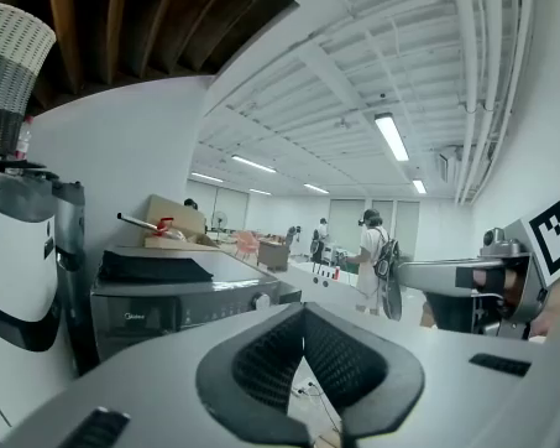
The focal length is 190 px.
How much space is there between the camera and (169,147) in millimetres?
1631

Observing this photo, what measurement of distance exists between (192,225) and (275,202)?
455.1cm

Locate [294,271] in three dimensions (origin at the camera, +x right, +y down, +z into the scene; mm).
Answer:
(280, 934, 3605)

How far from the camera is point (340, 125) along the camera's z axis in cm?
188.4

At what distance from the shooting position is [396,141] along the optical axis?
1.93m

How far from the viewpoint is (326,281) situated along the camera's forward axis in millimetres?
3012

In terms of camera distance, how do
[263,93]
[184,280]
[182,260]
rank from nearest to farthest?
[184,280]
[182,260]
[263,93]

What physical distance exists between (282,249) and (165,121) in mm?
4050

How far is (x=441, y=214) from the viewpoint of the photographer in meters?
3.92

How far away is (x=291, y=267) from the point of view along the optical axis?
3.69m

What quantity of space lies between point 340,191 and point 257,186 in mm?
2660

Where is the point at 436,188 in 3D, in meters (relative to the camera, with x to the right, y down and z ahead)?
(4.089, -0.876, 3.856)

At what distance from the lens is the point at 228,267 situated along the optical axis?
30.98 inches

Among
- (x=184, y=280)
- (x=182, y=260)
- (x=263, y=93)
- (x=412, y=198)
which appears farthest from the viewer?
(x=412, y=198)

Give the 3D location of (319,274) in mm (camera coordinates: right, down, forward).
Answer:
(683, 889, 3196)

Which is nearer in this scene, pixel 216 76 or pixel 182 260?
pixel 182 260

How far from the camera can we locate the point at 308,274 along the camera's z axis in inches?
131.07

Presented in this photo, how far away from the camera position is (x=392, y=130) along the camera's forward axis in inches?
67.46

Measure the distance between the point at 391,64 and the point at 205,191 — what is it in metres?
6.13

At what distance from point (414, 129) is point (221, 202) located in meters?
5.82

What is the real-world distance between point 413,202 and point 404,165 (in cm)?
200.1

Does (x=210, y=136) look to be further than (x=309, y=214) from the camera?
No
